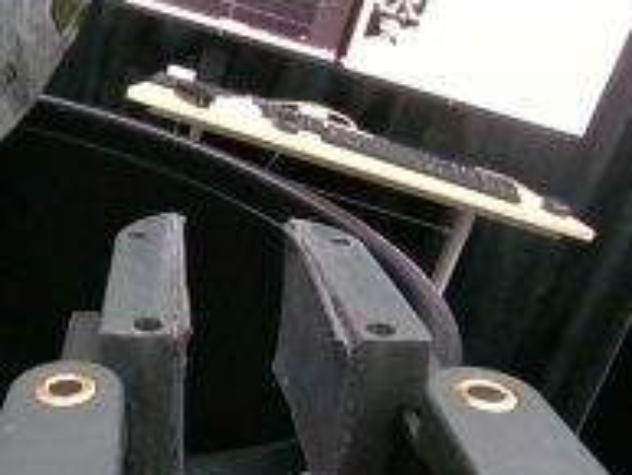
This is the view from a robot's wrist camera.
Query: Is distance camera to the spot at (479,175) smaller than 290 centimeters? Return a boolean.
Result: true
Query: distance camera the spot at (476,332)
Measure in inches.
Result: about 88.3 inches
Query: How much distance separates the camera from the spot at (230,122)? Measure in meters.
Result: about 1.460 meters
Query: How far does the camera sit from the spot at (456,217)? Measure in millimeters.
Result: about 1896 millimeters
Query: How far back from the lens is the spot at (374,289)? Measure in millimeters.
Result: about 90 millimeters
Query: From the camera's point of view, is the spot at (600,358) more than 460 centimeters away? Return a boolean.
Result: false
